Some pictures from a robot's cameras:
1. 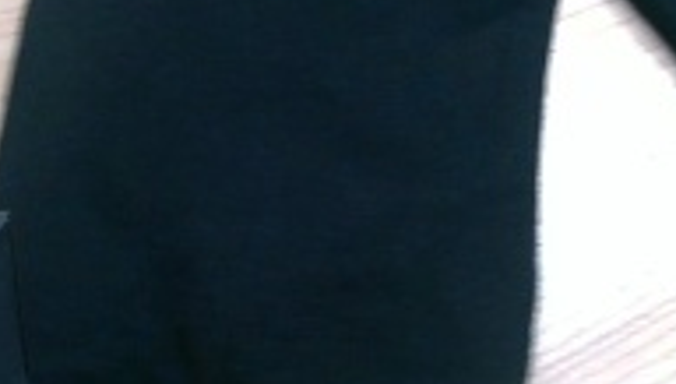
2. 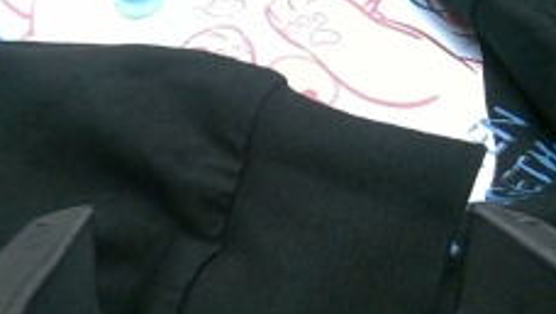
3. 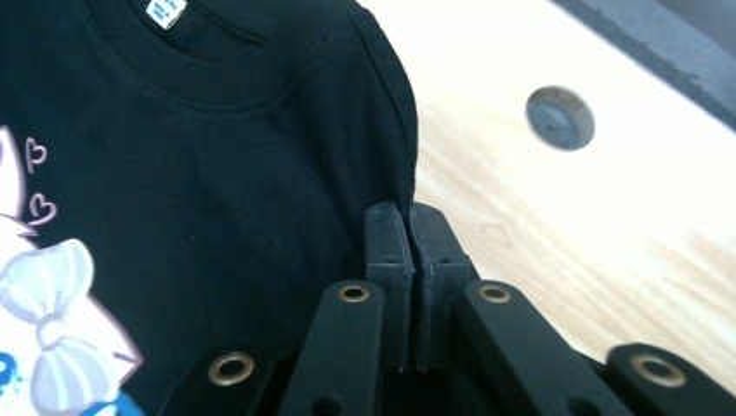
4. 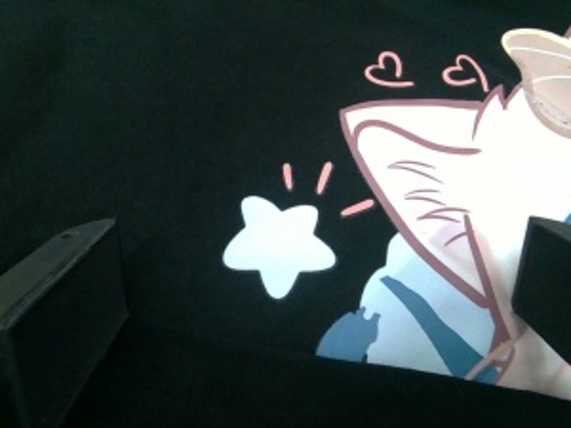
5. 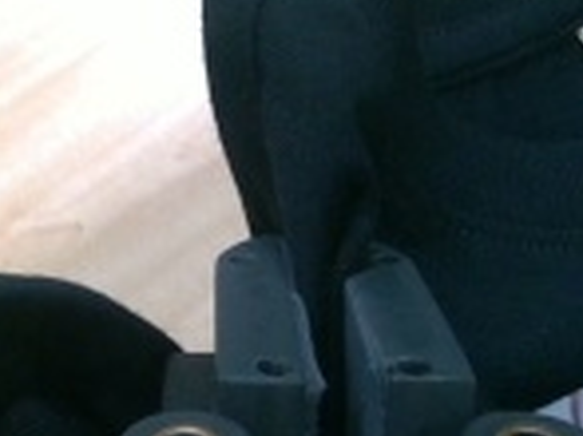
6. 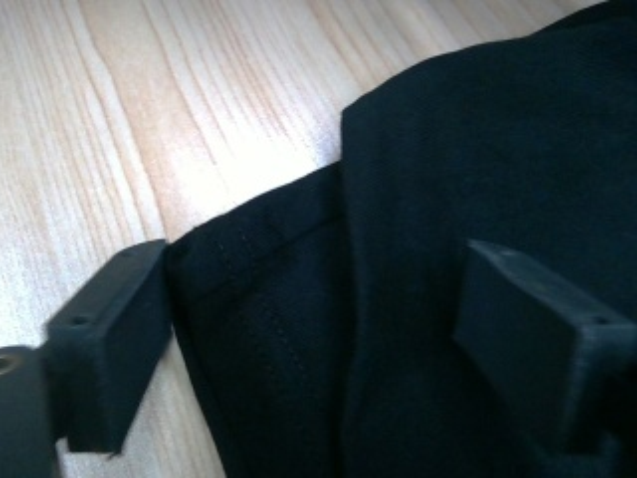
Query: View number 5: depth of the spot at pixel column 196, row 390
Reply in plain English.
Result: The depth is 8.8 centimetres.
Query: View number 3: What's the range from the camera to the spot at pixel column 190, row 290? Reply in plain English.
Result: Around 15.8 centimetres.
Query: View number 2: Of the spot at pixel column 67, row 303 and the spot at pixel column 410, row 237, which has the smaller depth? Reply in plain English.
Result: The spot at pixel column 67, row 303 sits closer.
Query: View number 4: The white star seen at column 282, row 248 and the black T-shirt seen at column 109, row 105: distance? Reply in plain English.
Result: 5.7 centimetres
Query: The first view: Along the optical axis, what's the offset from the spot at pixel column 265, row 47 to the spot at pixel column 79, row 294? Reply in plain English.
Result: I'd say -2.6 centimetres.
